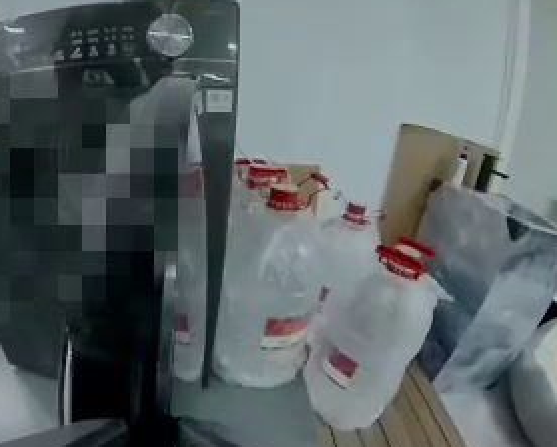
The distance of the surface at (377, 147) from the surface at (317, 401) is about 107 cm.
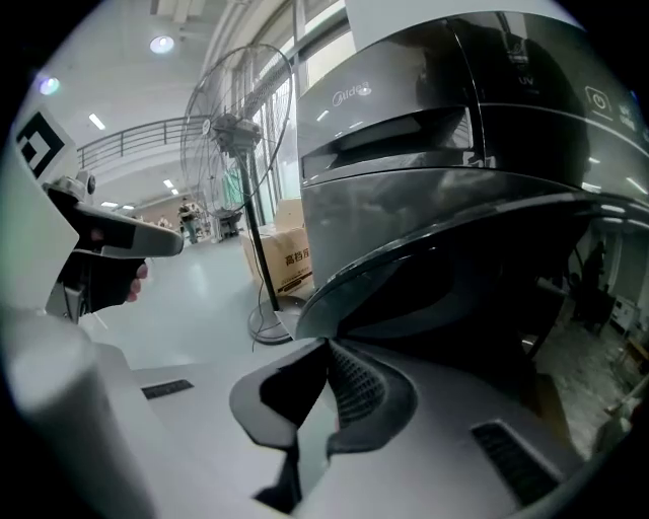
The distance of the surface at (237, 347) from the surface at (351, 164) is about 105 cm.
